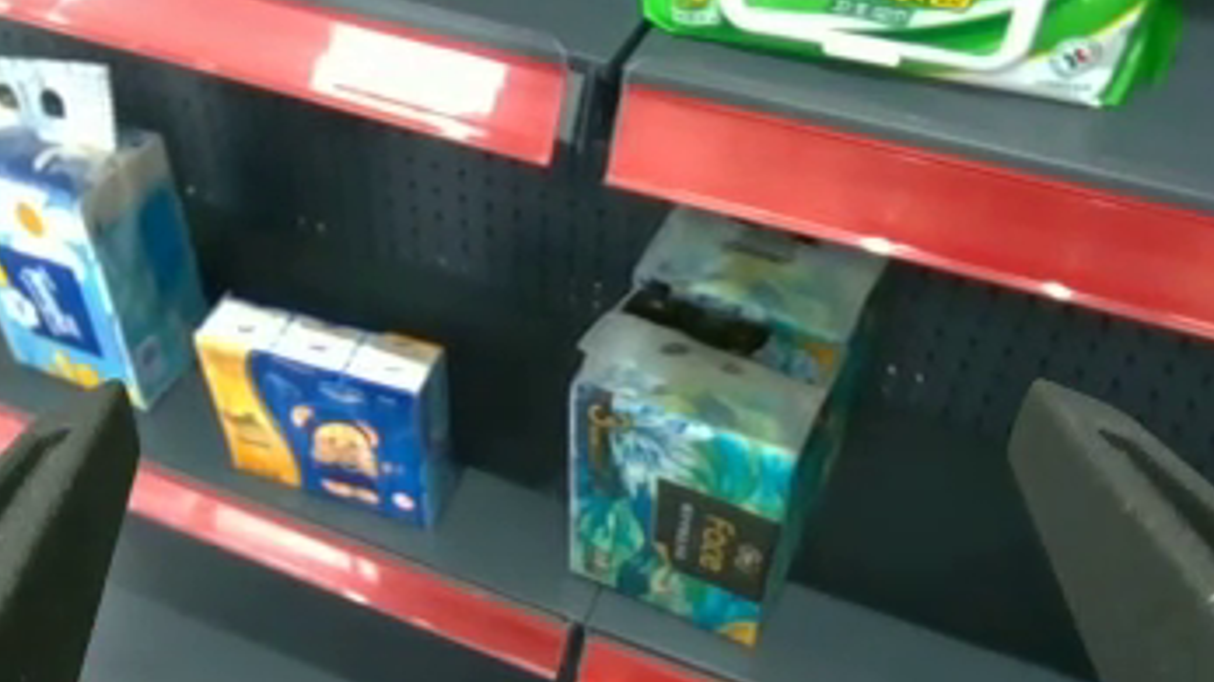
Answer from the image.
Q1. If you stood in front of the camera looking at it, would the small blue box at (323, 396) be on your left?
A1. no

Q2. Suppose two grippers wait at opposite side edges of the image. Which one, right or left, has the longer reach to the small blue box at (323, 396)?
A2. right

